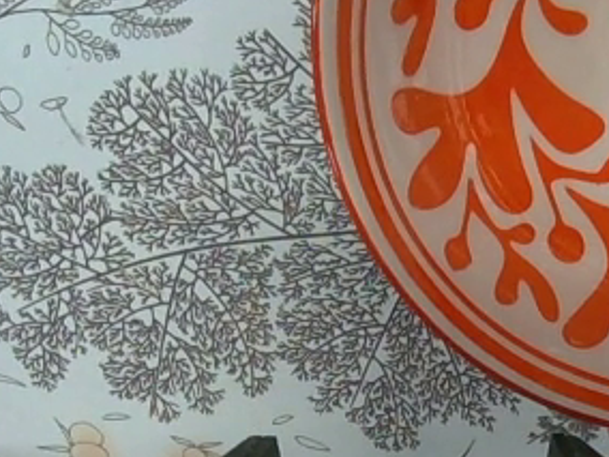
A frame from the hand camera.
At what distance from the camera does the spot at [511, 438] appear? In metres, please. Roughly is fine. About 0.20 m from the camera.
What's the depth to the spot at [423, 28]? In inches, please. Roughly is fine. Maybe 5 in.
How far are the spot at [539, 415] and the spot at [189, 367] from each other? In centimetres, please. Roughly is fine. Best guess: 9 cm.
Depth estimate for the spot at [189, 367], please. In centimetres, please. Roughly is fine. Roughly 21 cm from the viewpoint.
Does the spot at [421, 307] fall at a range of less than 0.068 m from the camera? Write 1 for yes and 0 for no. 0
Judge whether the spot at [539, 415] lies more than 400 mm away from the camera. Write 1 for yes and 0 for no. 0
